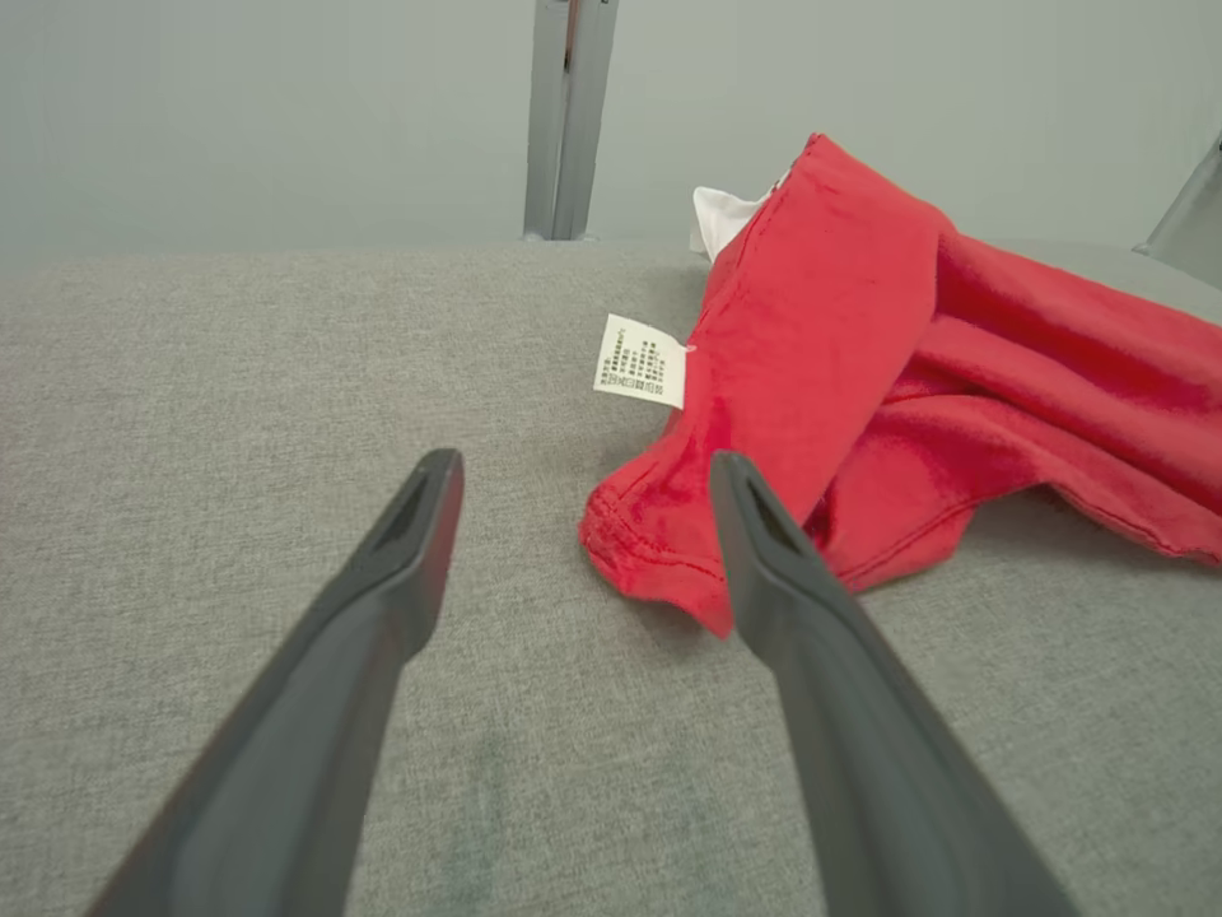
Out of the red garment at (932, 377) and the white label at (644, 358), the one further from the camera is the red garment.
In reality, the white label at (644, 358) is 1.2 inches wide.
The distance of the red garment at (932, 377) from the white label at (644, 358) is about 4.7 inches.
